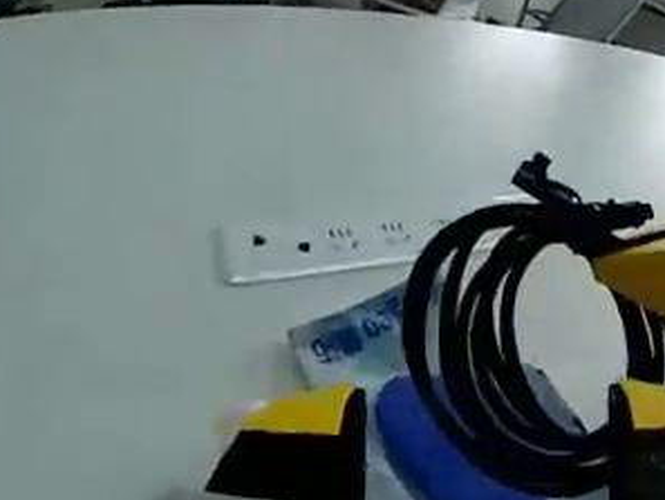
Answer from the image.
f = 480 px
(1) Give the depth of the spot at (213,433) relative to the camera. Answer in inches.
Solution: The spot at (213,433) sits about 9.2 in away.
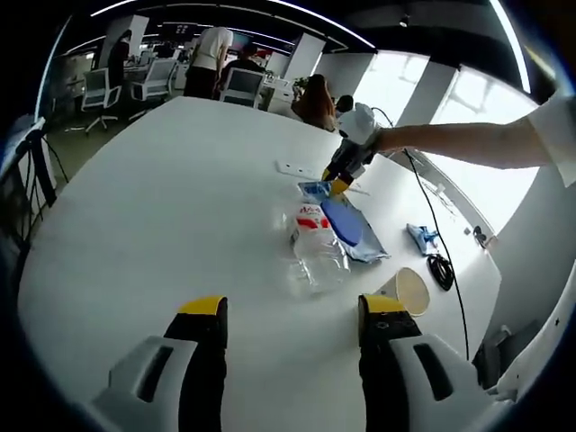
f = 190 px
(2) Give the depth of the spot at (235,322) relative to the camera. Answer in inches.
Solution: The spot at (235,322) sits about 6.5 in away.
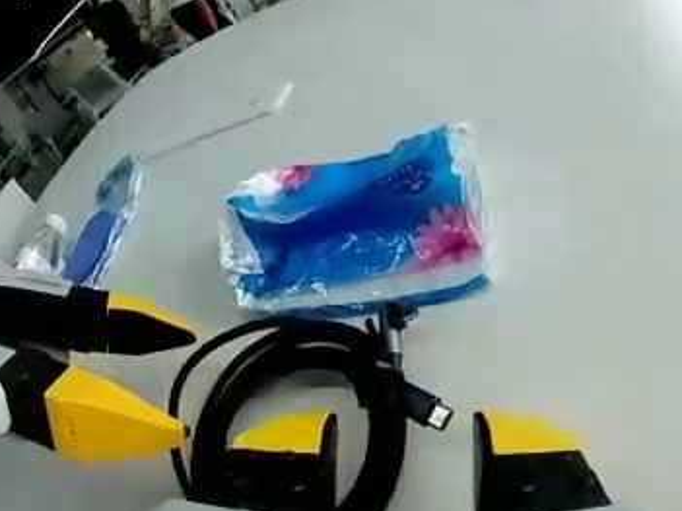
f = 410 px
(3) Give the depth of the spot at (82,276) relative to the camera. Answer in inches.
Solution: The spot at (82,276) sits about 13.5 in away.
